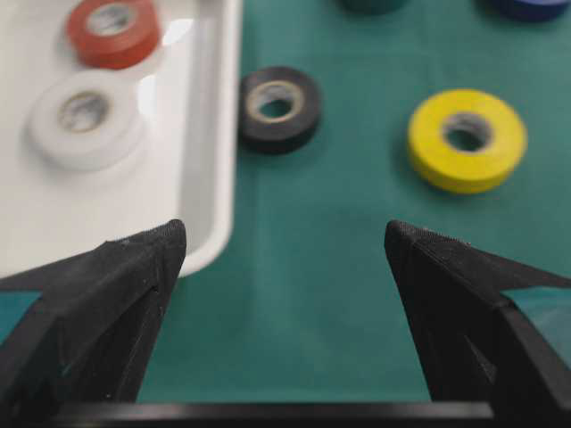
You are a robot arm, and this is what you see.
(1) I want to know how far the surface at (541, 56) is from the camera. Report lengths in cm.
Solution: approximately 43.6 centimetres
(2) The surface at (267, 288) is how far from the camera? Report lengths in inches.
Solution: approximately 14.1 inches
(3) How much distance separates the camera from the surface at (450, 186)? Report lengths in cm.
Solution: approximately 37.8 centimetres
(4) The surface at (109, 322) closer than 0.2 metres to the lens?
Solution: yes
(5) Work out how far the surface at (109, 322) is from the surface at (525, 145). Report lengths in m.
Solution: approximately 0.361 metres
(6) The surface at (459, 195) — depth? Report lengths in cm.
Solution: approximately 38.3 centimetres
